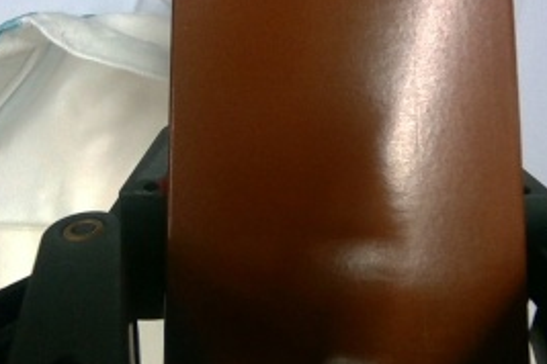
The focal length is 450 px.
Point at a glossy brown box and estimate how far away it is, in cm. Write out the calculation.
Pixel: (349, 234)
Opposite edges: (173, 137), (517, 137)
Apparent size = 517 - 173 = 344 px
Physical size ~ 5.6 cm
Distance from the camera = focal length * physical size / apparent size = 450 * 5.6 / 344 = 7.3 cm
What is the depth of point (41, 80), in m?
0.213
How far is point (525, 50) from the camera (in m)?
0.245
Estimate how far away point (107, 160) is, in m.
0.261
